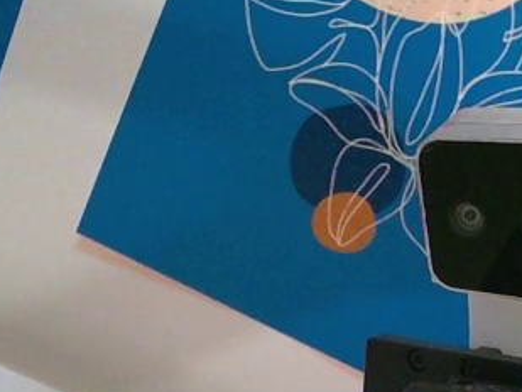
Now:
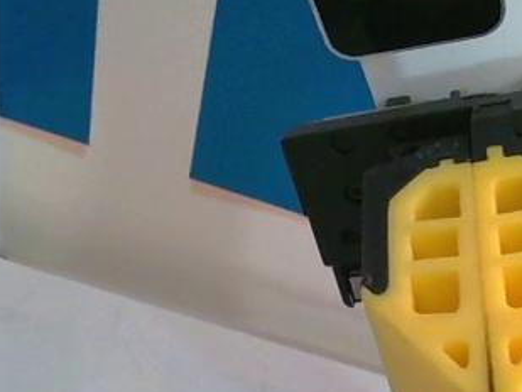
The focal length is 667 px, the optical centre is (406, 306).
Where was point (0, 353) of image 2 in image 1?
out of view
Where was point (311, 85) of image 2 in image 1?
[228, 154]
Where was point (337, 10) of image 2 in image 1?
moved
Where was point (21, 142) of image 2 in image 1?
out of view
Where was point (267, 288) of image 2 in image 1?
[142, 365]
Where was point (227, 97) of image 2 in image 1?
[134, 152]
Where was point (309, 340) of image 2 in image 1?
out of view
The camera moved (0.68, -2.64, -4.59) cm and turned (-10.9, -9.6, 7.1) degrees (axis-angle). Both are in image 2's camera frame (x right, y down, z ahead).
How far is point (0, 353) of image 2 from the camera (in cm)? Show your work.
Match in image 1: out of view, so can't triangulate
Estimated depth ≈ 60.1 cm
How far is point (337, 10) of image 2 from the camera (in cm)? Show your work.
Match in image 1: it moved, so can't triangulate
Estimated depth ≈ 14.2 cm
